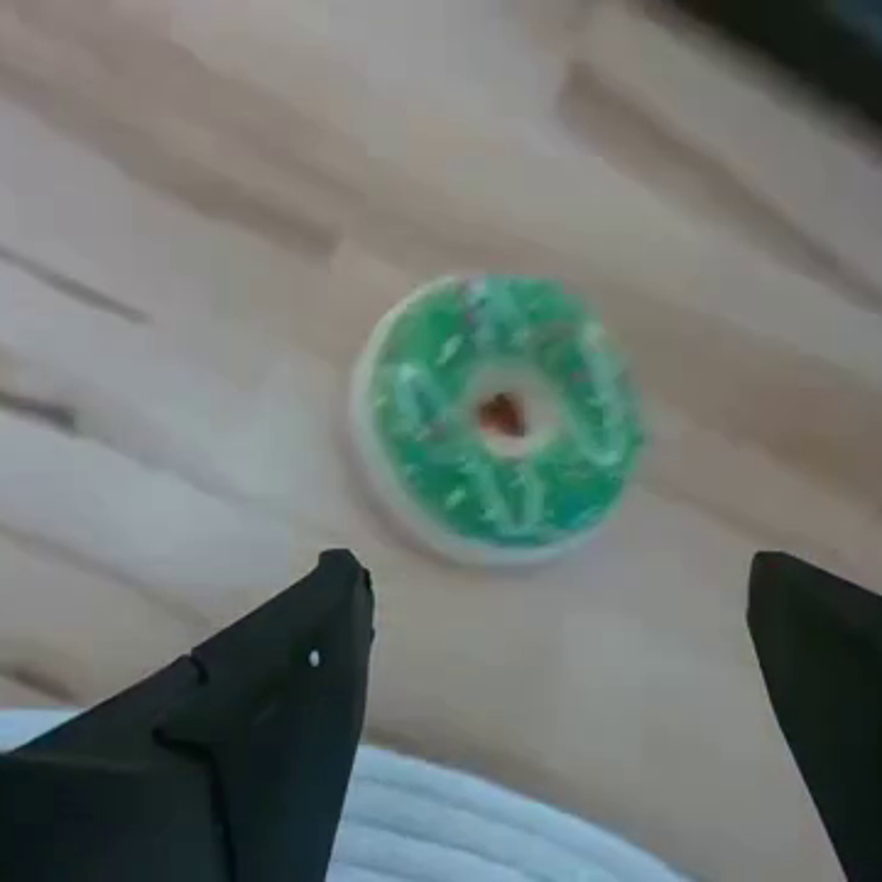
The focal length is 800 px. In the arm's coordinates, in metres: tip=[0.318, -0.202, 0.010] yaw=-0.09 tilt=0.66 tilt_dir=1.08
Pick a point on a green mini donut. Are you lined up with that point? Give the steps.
Green mini donut: pixel (498, 420)
Where the gripper would land, going straight down: (496, 597)
Offset right in the picture ~ -0.004 m
Offset up in the picture ~ 0.027 m
Picture right, in the arm's axes = (cos(yaw), sin(yaw)) = (cos(-0.09), sin(-0.09)) = (0.996, -0.090)
Picture up, in the arm's axes = (-sin(yaw), cos(yaw)) = (0.090, 0.996)
Move = offset right * picture right + offset up * picture up = -0.004 * (0.996, -0.090) + 0.027 * (0.090, 0.996) = (-0.002, 0.027) m
Goal = tip + move = (0.318, -0.202) + (-0.002, 0.027) = (0.316, -0.175) m
Distance to move = sqrt((-0.002)**2 + 0.027**2) = 0.027 m
Lined up (within 0.02 m)? 0.027 >= 0.02, so no
